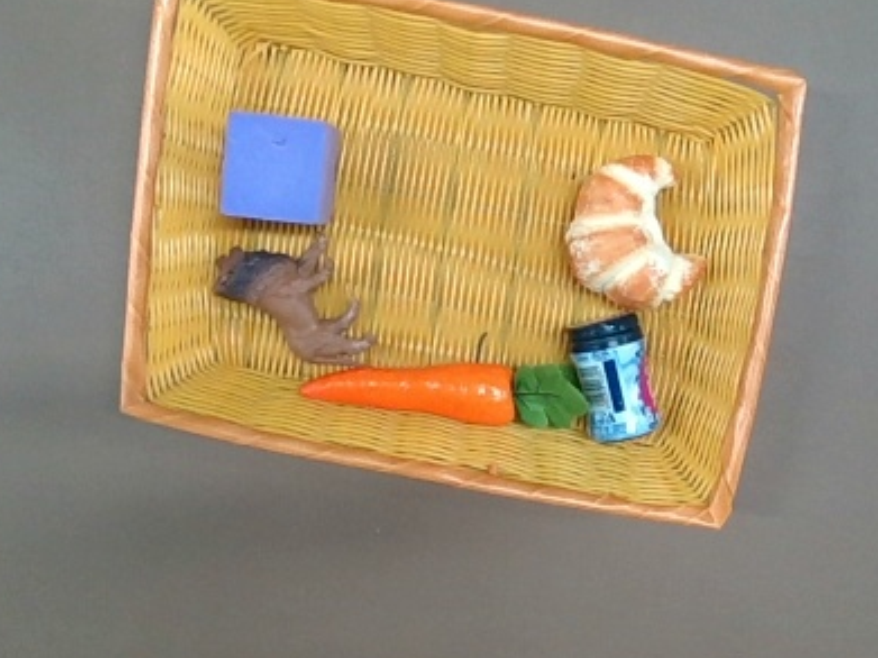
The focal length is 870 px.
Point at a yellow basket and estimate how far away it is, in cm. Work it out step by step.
Position in the image: (461, 16)
Edge pixels: (135, 183), (775, 304)
Span in pixels = √((775 − 135)² + (304 − 183)²) = 651 px
True span ≈ 38.9 cm
Distance from the camera = focal length × true span ÷ span in pixels = 870 × 38.9 ÷ 651 = 52.0 cm
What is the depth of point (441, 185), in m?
0.576
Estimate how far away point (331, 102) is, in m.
0.566
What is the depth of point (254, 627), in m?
0.602
